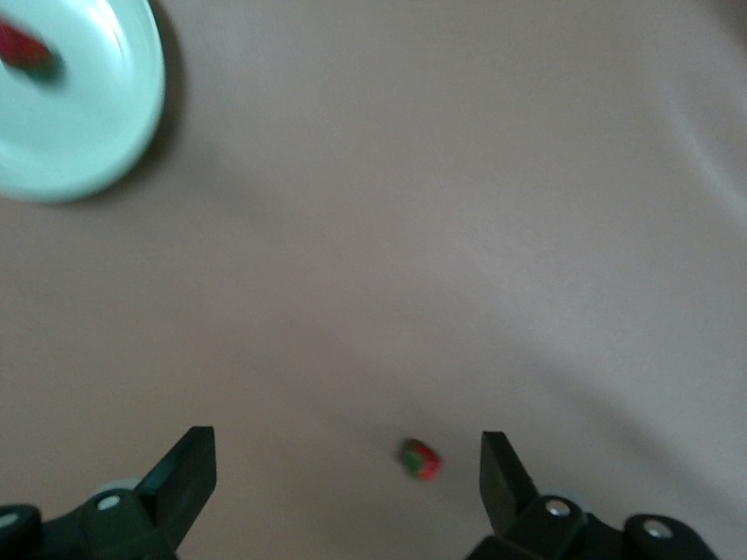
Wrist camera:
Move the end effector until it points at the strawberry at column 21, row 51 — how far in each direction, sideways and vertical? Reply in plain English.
Getting the TCP in line with the strawberry at column 21, row 51 takes 23.7 centimetres to the left and 21.0 centimetres up.
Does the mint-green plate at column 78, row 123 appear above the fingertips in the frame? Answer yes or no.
Yes.
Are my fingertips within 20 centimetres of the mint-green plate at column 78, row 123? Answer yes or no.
no
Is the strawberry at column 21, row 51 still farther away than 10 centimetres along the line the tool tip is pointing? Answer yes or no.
yes
